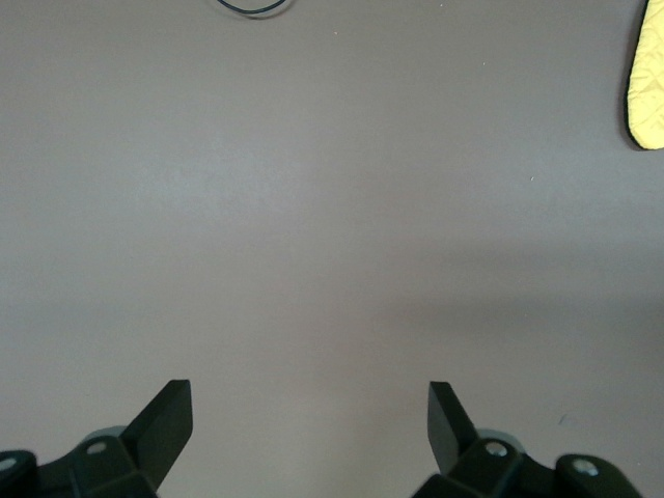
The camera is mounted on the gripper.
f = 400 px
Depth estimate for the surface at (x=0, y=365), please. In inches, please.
25.9 inches.

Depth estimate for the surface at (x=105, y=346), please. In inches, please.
25.5 inches.

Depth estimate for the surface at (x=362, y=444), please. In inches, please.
25.3 inches.

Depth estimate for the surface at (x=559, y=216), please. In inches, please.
23.4 inches.

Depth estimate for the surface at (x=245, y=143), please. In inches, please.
23.8 inches.

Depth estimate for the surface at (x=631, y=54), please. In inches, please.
22.4 inches.

